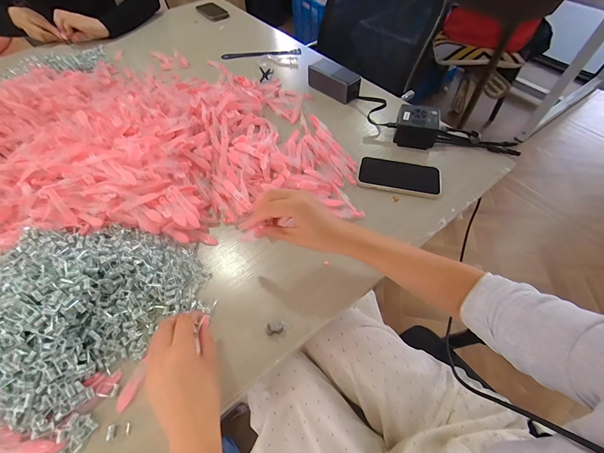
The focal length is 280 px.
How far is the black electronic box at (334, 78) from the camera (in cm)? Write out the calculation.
Endpoints: (308, 66), (359, 93)
Real size ≈ 13.4 cm
Apparent size = √((359 − 308)² + (93 − 66)²) = 58 px
Distance = focal length × real size ÷ apparent size = 280 × 13.4 ÷ 58 = 64.7 cm
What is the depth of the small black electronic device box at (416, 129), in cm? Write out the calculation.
Endpoints: (396, 127), (439, 127)
Real size ≈ 8.7 cm
Apparent size = 439 − 396 = 43 px
Distance = focal length × real size ÷ apparent size = 280 × 8.7 ÷ 43 = 56.7 cm
